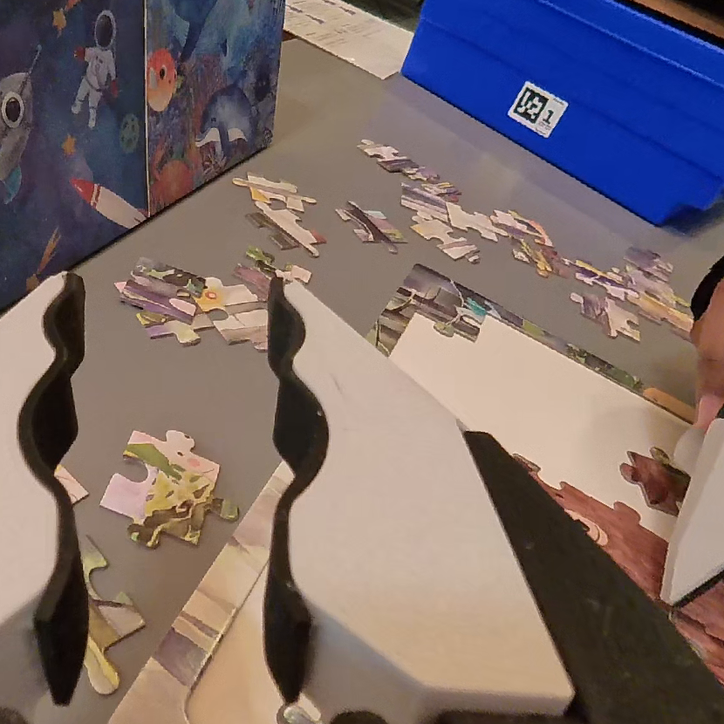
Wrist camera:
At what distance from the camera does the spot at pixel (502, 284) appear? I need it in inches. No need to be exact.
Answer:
17 inches
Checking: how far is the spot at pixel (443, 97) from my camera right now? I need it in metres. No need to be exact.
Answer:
0.68 metres
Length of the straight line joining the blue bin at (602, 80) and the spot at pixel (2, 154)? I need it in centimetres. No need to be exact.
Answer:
51 centimetres
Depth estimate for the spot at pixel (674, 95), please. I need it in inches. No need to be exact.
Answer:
23 inches
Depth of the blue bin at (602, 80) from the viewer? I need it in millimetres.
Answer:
600 millimetres
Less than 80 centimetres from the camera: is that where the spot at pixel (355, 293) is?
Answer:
yes
